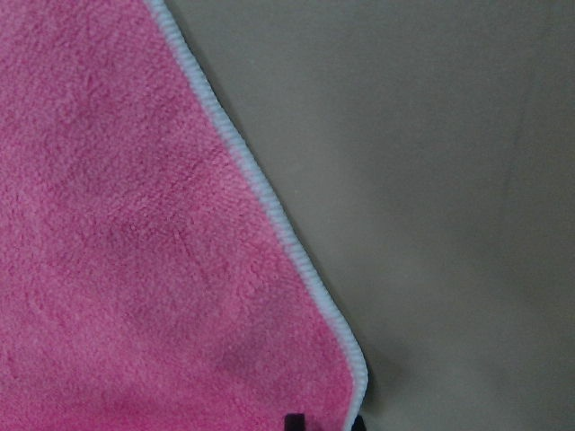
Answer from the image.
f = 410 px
(1) Give me the depth of the point at (572, 112). Answer in cm. A rough figure will do. Use a full sentence.
Solution: The distance between the camera and the point at (572, 112) comes out to 11 centimeters.
(2) Find the depth of the point at (189, 416). Answer in cm. A rough figure will do. Use a full sentence.
Solution: The distance between the lens and the point at (189, 416) is 19 centimeters.
(3) Camera distance of the point at (477, 320)? Answer in cm. A rough figure will do. Use a full sentence.
Solution: Measured from the camera, the point at (477, 320) is 14 centimeters away.
(4) Which one is more distant from the lens: the point at (532, 167) or the point at (245, 127)? Use a full sentence.
Solution: Ranking the point at (532, 167) and the point at (245, 127) by depth, the farther comes out as the point at (245, 127).
